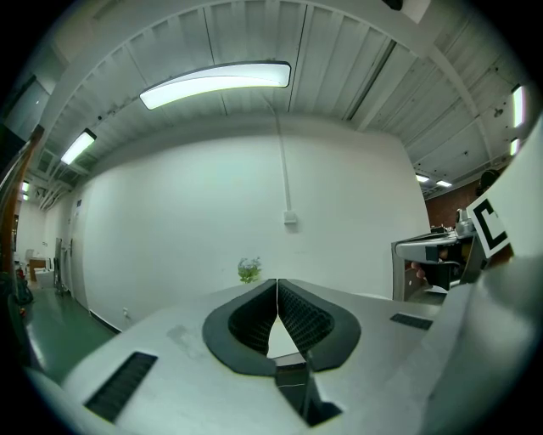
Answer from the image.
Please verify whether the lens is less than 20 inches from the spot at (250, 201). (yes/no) no
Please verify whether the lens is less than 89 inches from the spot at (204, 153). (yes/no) yes
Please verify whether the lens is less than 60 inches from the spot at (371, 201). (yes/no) yes
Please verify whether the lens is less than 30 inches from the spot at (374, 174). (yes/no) no
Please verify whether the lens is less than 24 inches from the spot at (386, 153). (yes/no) no
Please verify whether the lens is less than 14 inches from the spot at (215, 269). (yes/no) no
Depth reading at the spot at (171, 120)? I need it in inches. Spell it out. forty-two inches
